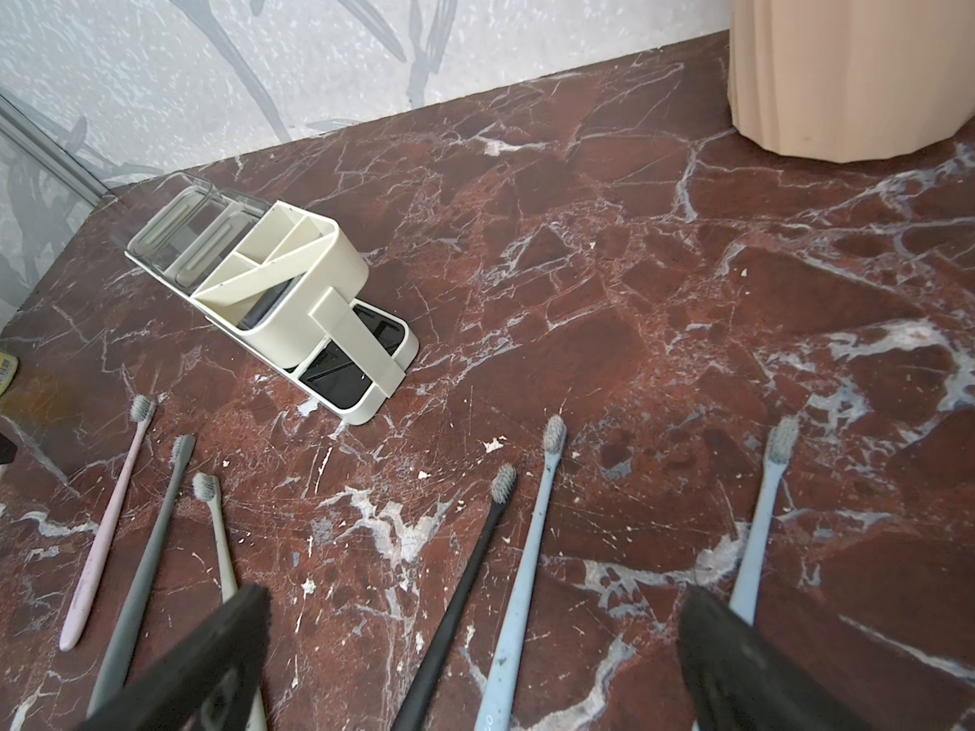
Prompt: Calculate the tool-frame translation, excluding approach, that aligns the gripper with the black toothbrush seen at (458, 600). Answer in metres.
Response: The gripper should go 0.01 m left and 0.12 m down.

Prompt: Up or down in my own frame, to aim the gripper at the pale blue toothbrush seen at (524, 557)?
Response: You'd move down.

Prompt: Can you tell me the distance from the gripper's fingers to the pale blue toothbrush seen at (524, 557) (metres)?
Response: 0.14 m, roughly.

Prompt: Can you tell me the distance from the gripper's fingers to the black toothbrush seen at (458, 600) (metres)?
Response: 0.15 m, roughly.

